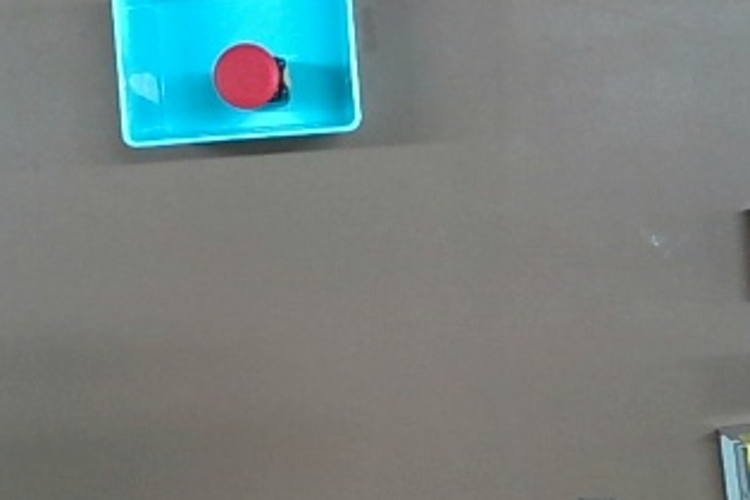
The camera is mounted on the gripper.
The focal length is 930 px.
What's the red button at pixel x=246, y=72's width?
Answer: It measures about 3.9 centimetres.
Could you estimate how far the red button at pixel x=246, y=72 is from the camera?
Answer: About 53.8 centimetres from the camera.
